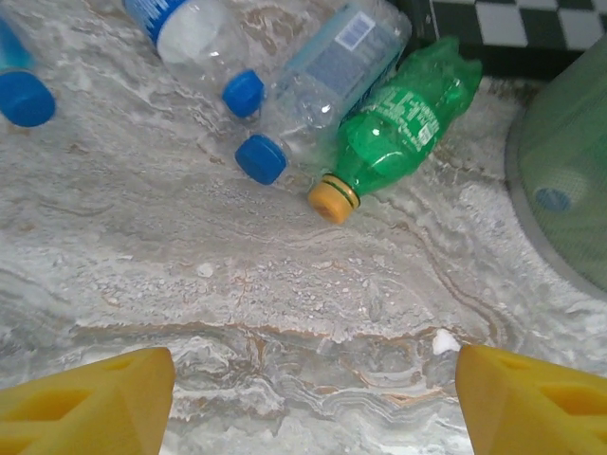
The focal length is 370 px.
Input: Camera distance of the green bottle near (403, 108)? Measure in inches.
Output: ~9.6 inches.
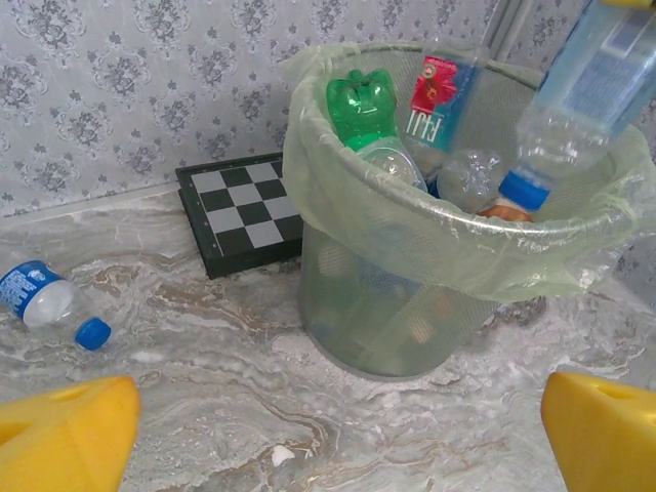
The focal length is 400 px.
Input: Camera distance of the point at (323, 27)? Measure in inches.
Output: ~23.2 inches.
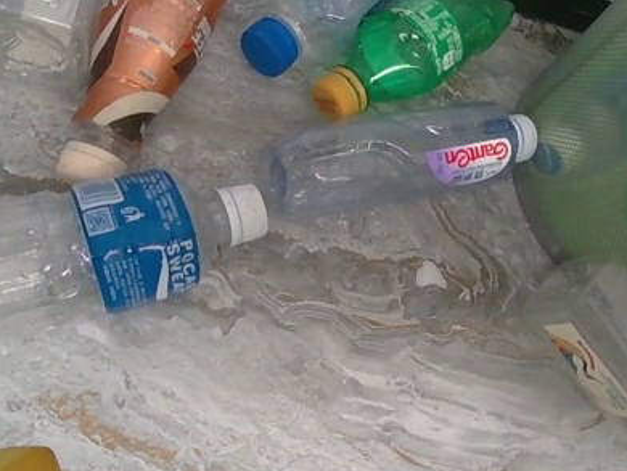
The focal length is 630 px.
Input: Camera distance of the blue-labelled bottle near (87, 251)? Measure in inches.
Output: ~11.2 inches.
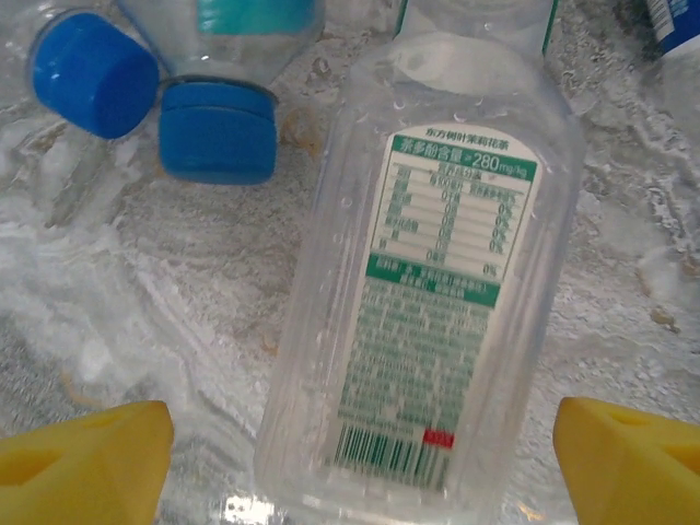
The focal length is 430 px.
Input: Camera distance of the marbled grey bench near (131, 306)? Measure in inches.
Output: ~5.9 inches.
